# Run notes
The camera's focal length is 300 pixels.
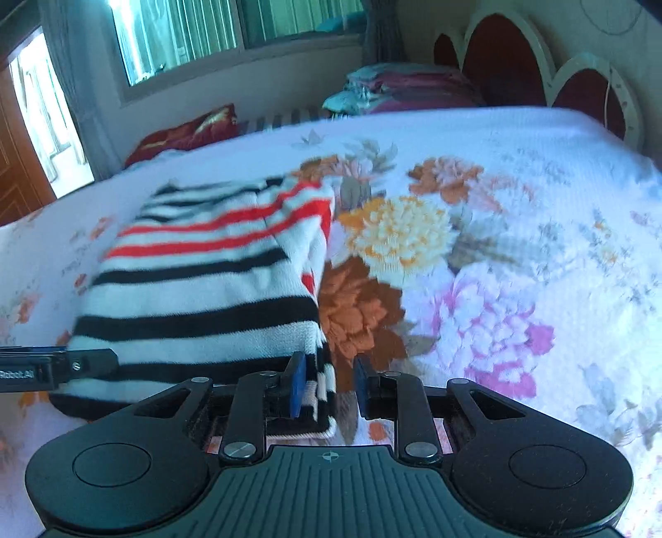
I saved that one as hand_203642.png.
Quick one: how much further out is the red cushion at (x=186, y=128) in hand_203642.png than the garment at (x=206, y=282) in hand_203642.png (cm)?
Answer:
about 129.0 centimeters
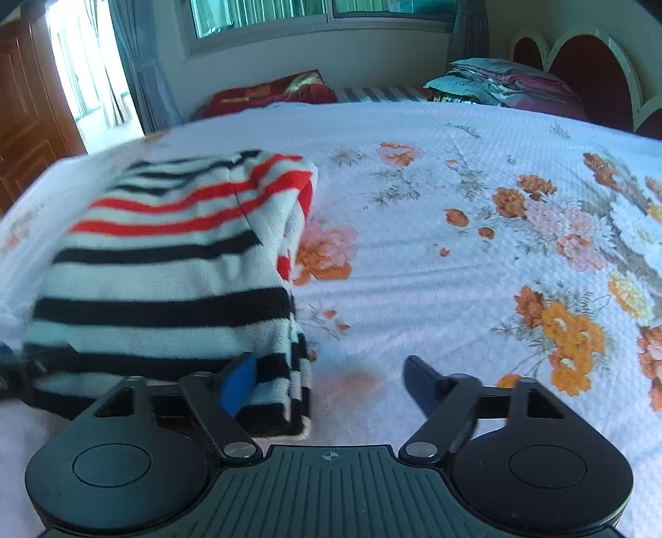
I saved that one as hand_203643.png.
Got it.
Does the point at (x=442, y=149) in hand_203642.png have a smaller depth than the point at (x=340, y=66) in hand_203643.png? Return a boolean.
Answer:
true
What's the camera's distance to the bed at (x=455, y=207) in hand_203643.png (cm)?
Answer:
about 25.7 centimeters
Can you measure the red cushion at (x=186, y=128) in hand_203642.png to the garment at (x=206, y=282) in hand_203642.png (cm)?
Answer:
about 174.9 centimeters
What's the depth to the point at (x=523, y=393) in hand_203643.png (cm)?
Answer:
about 7.3 centimeters
